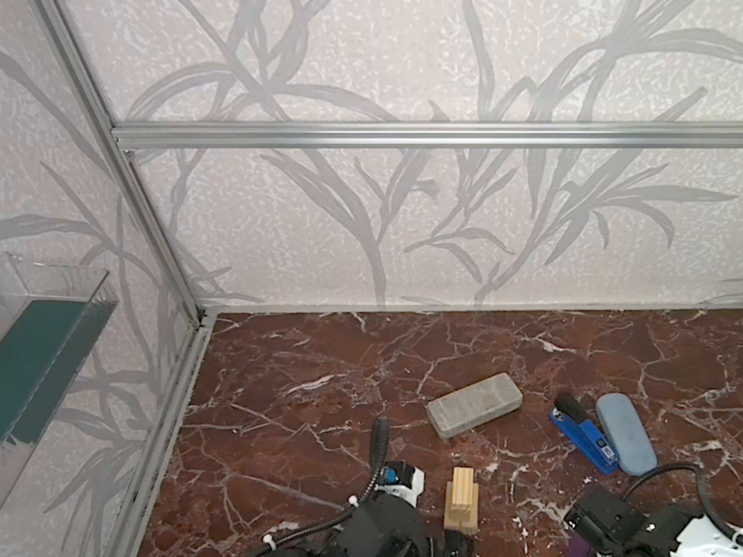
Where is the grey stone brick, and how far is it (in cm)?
(500, 395), 106.6 cm
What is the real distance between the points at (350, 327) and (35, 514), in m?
0.604
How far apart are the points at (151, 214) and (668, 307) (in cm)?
101.3
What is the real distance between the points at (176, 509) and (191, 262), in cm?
49.1
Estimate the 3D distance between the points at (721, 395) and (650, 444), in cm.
20.6
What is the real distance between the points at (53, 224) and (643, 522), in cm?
89.5
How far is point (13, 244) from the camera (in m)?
0.786
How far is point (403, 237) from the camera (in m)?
1.151
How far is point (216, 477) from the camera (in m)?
1.001
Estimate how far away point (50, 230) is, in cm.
85.7
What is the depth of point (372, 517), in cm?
57.2
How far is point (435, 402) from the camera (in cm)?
105.4
